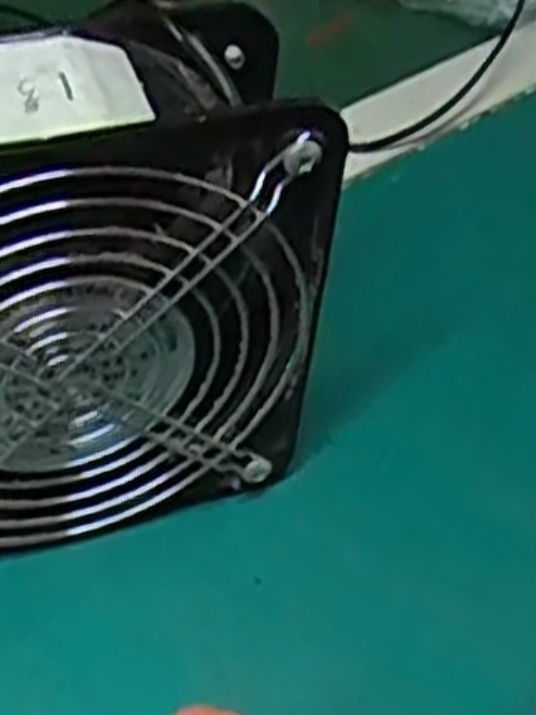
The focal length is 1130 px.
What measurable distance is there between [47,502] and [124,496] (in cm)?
2.4

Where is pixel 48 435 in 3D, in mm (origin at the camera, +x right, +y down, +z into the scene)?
(-61, 22, 311)

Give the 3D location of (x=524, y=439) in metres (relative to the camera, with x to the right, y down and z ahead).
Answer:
(0.087, 0.028, 0.393)

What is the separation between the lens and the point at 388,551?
36.6 cm

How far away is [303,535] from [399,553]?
1.21 inches

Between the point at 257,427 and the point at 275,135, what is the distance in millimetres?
108

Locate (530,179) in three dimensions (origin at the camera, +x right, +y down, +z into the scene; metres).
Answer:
(0.113, -0.077, 0.500)

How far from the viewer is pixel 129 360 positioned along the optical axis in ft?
0.99

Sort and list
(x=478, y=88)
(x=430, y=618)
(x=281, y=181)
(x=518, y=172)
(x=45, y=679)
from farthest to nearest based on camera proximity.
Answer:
1. (x=478, y=88)
2. (x=518, y=172)
3. (x=430, y=618)
4. (x=45, y=679)
5. (x=281, y=181)

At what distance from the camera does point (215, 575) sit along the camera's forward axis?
351 mm

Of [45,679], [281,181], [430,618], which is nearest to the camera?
[281,181]

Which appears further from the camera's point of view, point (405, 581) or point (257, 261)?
point (405, 581)

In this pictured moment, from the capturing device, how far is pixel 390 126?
512 millimetres

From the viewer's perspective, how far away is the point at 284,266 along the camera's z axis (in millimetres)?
297

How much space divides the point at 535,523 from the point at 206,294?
0.15 metres

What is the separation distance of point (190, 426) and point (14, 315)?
7.1 cm

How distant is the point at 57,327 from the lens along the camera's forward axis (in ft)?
0.94

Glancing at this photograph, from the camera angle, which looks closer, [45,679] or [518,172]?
[45,679]

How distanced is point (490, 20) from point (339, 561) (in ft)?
1.16

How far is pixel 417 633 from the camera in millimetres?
349

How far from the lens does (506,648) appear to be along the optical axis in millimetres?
348

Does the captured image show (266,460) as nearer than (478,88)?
Yes

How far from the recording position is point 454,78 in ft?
1.80
